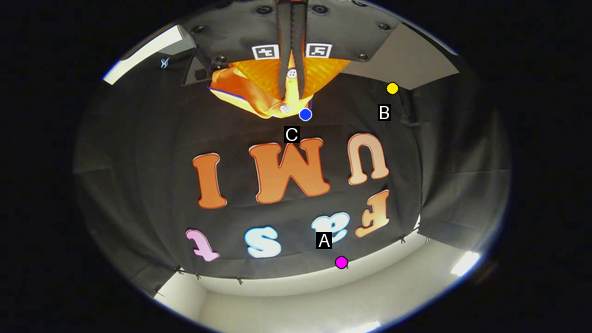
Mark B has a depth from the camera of 0.84 m.
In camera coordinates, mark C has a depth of 0.75 m.
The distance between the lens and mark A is 0.86 m.
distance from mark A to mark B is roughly 1.57 m
